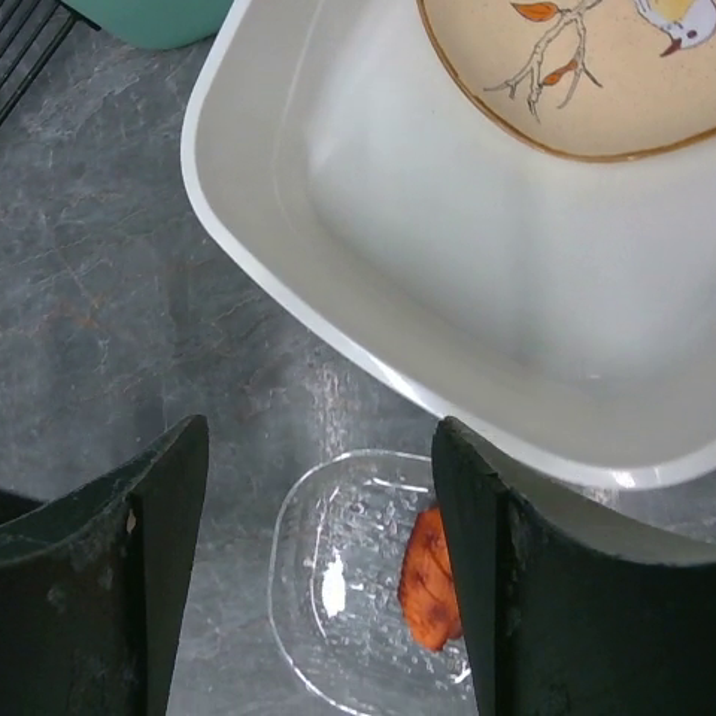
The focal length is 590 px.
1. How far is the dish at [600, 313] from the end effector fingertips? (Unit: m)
Around 0.196 meters.
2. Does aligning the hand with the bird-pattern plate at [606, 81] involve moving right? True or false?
True.
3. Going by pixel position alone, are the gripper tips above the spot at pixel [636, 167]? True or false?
False.
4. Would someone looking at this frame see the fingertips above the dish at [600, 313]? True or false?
False.
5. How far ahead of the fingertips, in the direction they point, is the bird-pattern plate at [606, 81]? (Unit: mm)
Around 191 millimeters.
